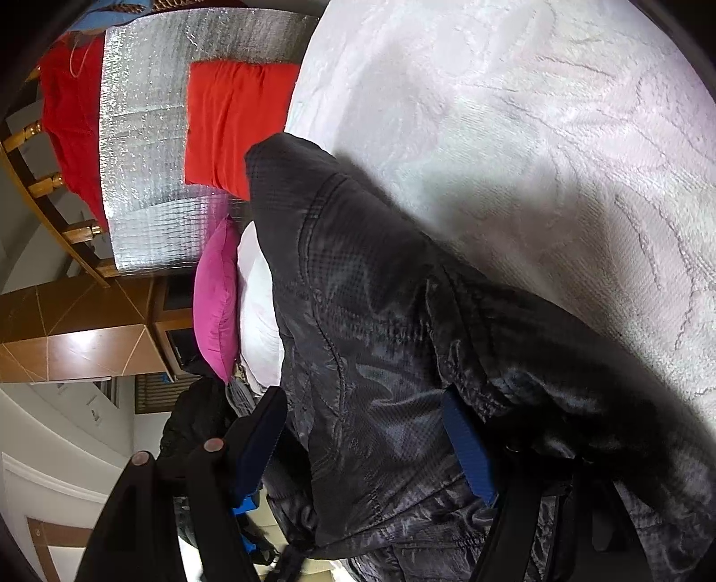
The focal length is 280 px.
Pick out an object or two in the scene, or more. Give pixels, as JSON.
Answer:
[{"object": "jacket", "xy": [381, 314]}]

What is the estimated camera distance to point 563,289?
0.085 m

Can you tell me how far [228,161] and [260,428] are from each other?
74.9cm

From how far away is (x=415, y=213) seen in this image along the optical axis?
0.154m

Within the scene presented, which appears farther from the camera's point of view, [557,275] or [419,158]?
[419,158]

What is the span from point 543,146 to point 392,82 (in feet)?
0.433

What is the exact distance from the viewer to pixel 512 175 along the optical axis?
0.312ft

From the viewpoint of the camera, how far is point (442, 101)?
11.5 centimetres

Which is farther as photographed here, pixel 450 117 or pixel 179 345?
pixel 179 345

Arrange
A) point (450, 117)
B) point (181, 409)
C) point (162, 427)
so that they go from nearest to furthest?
1. point (450, 117)
2. point (181, 409)
3. point (162, 427)

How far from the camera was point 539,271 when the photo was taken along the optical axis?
0.094m

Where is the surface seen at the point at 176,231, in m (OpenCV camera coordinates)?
(-0.692, -0.314, 0.816)

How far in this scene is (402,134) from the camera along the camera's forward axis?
0.493ft

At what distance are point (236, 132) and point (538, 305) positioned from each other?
2.404 ft

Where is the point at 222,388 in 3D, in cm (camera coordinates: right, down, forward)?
(-48.7, 25.2, 84.0)

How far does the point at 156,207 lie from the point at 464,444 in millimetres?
1065

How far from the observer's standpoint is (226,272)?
2.005 feet

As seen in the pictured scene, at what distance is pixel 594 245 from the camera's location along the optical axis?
7.0 centimetres
